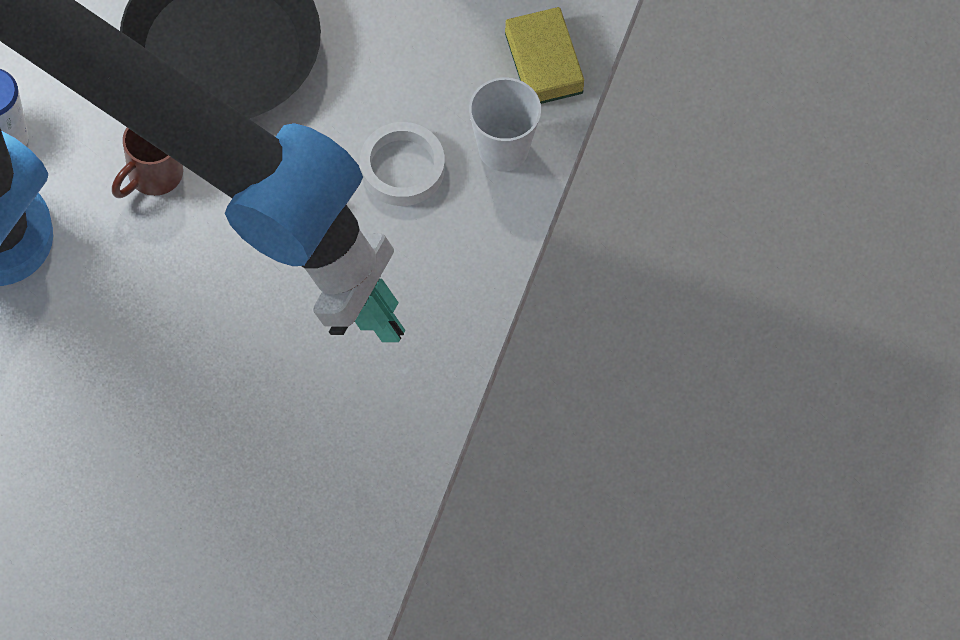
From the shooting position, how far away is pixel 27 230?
4.173 metres

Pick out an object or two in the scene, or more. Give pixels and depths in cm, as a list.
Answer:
- mug [146, 168]: 417.1 cm

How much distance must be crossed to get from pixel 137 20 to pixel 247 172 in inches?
28.88

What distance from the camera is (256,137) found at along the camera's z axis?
143.07 inches

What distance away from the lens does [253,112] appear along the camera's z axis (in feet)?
14.033

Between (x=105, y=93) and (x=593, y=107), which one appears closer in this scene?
(x=105, y=93)

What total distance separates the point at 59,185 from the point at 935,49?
5.196 ft

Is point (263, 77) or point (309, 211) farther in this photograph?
point (263, 77)

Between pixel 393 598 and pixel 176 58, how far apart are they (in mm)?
738

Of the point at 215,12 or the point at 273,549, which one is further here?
the point at 215,12

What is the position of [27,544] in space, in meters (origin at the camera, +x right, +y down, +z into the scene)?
(-0.510, 0.253, 4.043)

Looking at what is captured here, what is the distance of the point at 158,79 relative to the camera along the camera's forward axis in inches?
142.28

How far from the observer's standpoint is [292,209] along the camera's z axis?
361.1cm

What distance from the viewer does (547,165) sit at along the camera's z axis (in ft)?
13.963

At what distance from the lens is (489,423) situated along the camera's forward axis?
501.8cm

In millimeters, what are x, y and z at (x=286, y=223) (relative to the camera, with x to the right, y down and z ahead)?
(-194, -97, 3606)

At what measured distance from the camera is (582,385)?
5045mm

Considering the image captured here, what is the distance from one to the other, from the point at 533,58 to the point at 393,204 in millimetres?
247
